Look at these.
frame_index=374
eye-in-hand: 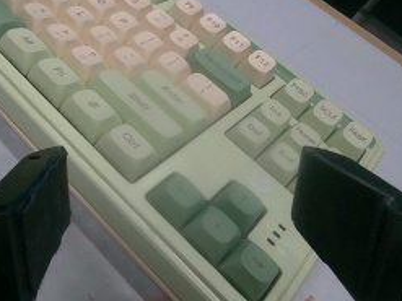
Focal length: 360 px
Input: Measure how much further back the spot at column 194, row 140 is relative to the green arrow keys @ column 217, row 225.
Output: 1.2 in
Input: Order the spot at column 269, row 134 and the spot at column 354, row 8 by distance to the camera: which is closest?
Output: the spot at column 269, row 134
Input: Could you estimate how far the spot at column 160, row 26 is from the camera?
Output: 7.8 in
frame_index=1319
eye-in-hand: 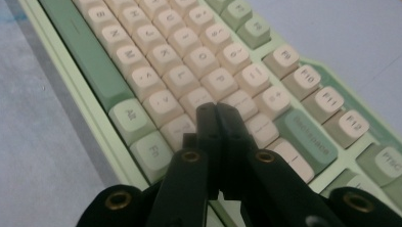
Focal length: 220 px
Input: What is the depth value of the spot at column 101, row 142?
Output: 4.6 in
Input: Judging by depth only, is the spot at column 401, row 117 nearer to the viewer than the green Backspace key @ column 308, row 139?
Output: no
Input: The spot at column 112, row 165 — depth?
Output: 4.4 in
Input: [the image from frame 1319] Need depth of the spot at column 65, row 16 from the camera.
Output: 5.5 in
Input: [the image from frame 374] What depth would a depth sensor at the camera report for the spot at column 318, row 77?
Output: 12.4 in
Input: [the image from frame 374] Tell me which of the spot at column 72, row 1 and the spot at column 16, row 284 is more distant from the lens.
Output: the spot at column 72, row 1
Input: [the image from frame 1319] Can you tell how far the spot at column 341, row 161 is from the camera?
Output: 5.0 in
